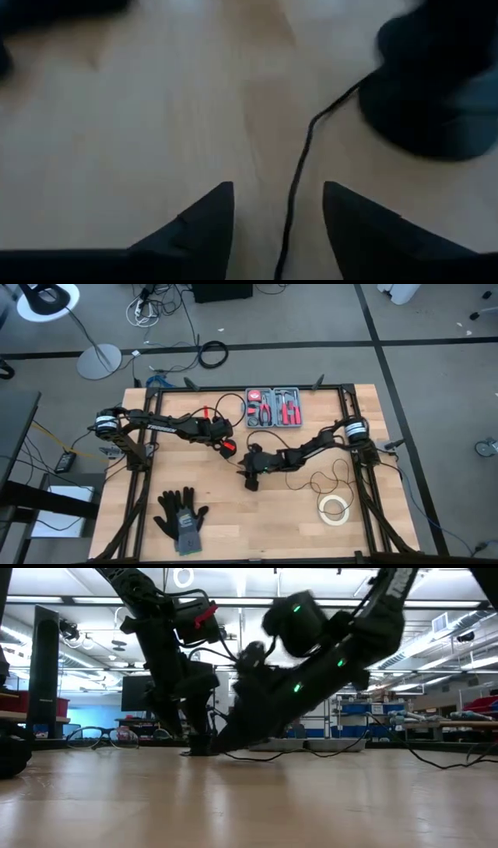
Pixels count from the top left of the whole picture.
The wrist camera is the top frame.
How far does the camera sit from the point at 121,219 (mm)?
The point at 121,219 sits 119 millimeters from the camera.

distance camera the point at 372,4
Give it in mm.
The point at 372,4 lies at roughly 204 millimeters from the camera.

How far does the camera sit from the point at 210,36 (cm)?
The distance between the lens and the point at 210,36 is 19.6 centimeters.

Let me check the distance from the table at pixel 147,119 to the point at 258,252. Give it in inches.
Between the table at pixel 147,119 and the point at 258,252, the distance is 3.7 inches.

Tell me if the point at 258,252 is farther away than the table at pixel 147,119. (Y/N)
N

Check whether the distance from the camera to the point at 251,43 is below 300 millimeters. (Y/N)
Y

